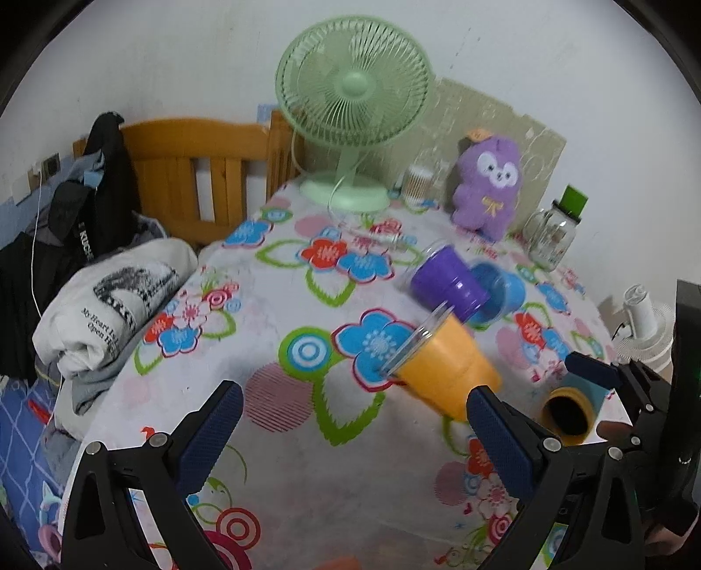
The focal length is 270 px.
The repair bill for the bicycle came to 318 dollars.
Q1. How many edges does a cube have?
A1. A cube has 12 edges.

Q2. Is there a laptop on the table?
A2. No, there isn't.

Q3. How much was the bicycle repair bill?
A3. 318 dollars

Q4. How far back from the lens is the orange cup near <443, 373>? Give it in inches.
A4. 7.2

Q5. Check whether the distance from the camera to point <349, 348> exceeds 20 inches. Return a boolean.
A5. false

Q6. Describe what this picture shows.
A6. A gripper reaches over a table with a flowery cloth, where colourful cups lie near a green fan, a purple plush toy and a glass jar, with clothes piled on the left.

